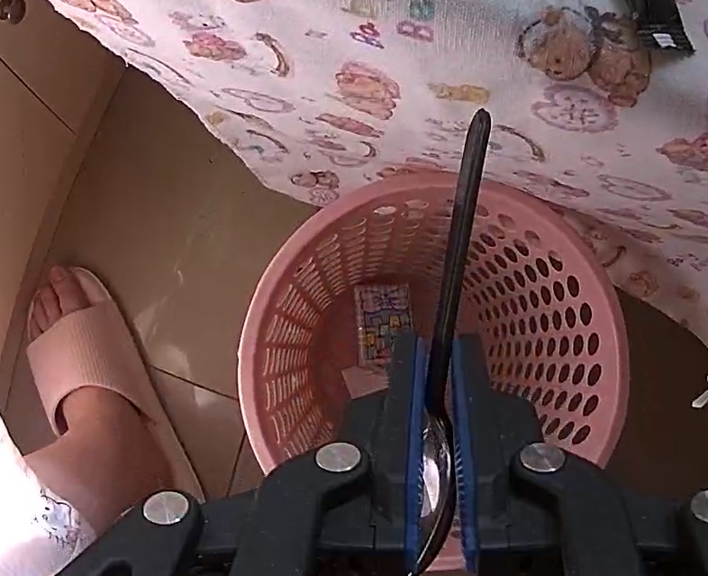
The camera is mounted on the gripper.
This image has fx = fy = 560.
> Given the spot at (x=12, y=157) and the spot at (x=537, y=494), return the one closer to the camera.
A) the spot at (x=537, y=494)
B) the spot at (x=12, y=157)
A
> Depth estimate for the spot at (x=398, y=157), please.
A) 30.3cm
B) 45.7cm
A
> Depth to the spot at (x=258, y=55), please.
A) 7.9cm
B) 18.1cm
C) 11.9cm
B
